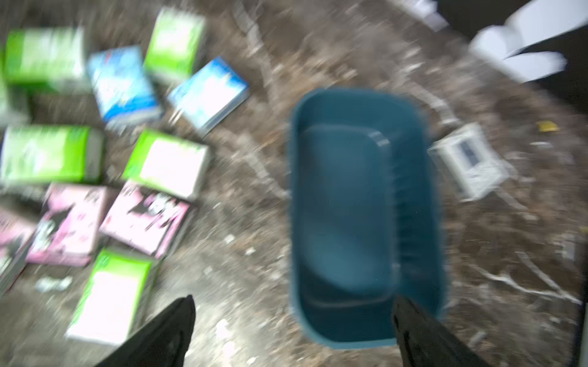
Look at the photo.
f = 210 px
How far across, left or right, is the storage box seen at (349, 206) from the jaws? Just about 7.6 cm to the right.
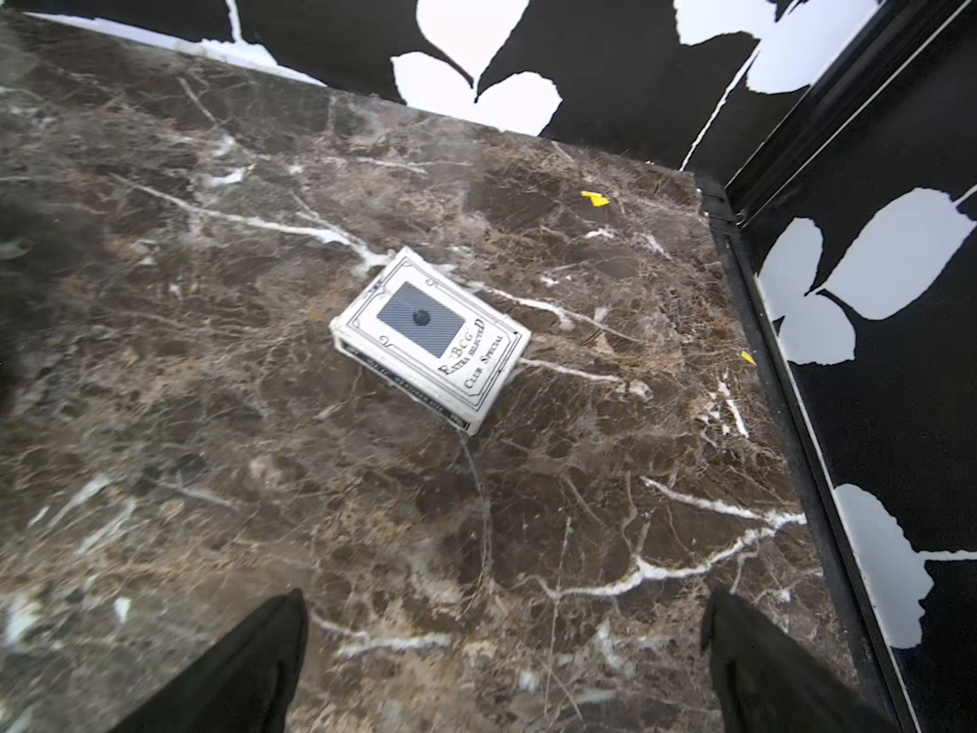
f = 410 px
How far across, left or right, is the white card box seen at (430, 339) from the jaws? Just about 3.9 cm to the left.
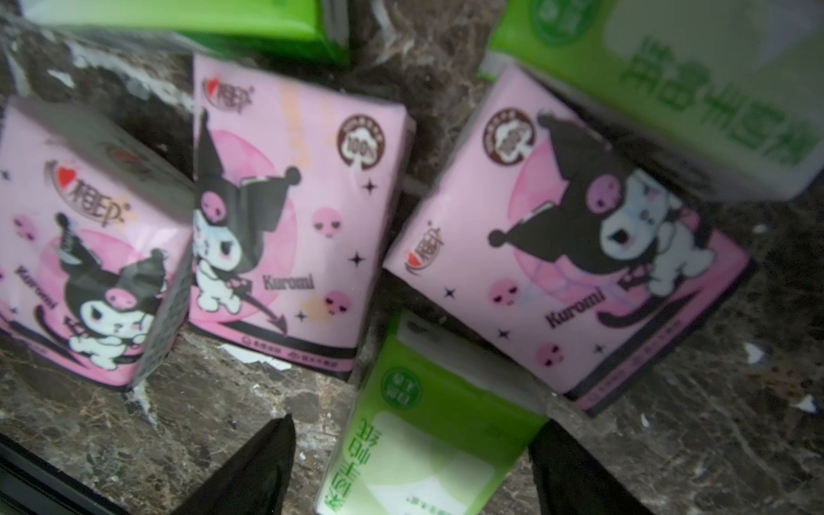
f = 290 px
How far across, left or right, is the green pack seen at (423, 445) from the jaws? Just about 0.4 cm to the right.
